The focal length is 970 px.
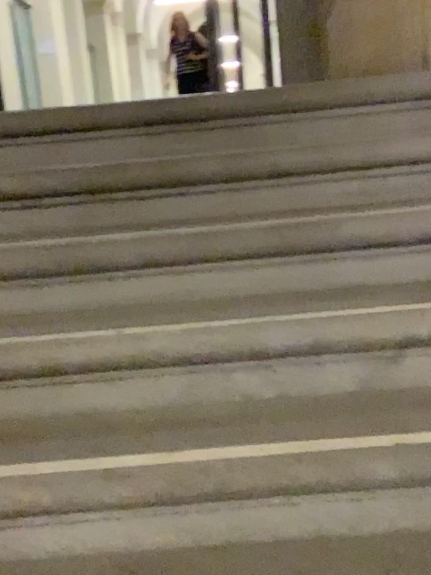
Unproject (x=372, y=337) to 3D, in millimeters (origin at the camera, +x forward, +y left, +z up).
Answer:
(1796, -292, -92)

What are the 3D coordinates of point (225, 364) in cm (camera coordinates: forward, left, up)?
(182, -2, -14)

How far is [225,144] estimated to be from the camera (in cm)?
249

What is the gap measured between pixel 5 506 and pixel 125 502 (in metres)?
0.21

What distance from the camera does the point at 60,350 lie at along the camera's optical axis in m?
1.86

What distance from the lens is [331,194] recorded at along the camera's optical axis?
2.33 m

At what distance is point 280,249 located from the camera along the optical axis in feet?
7.08

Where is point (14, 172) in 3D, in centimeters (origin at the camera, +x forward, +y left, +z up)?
(252, 51, 29)

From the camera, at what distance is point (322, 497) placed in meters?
1.51

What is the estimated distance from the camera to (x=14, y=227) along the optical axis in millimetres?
2258

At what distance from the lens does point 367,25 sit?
2.91m

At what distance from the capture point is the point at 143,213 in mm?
2303

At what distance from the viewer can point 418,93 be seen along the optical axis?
2652 millimetres
